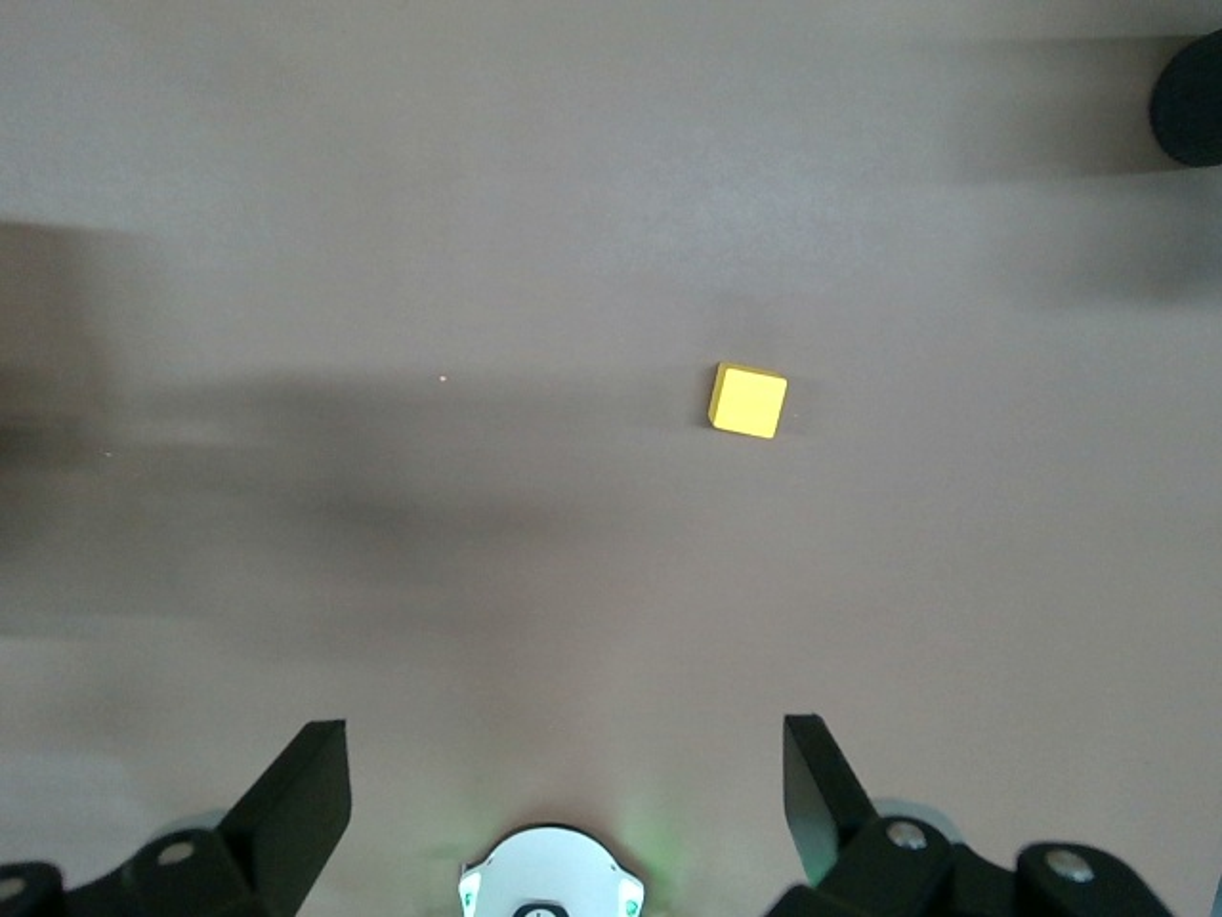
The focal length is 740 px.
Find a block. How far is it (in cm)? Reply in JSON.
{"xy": [749, 396], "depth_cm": 58.8}
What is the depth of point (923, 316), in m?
0.617
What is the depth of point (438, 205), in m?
0.606
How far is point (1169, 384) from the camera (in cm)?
62.5
